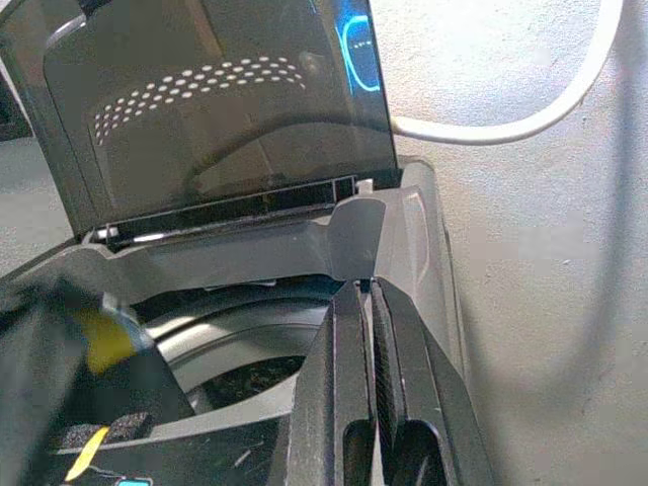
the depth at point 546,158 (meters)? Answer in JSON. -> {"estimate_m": 0.53}
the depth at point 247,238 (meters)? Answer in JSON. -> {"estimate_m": 0.45}
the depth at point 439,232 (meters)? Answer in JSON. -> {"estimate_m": 0.31}
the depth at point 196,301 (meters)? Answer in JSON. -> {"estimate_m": 0.54}
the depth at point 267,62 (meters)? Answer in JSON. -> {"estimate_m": 0.41}
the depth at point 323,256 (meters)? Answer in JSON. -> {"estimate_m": 0.43}
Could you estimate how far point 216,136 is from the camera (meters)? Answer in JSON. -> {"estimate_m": 0.45}
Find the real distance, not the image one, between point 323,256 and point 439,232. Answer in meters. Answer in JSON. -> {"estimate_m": 0.15}
